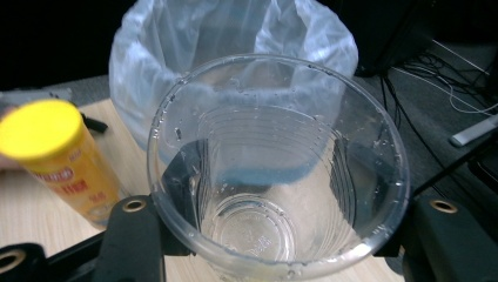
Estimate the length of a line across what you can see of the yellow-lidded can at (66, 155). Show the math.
Physical size ≈ 6.9 cm
Edges: (45, 184), (87, 129)
Apparent size = √((87 − 45)² + (184 − 129)²) = 69 px
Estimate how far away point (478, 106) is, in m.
1.671
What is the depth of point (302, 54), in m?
0.290
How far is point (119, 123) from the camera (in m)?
0.510
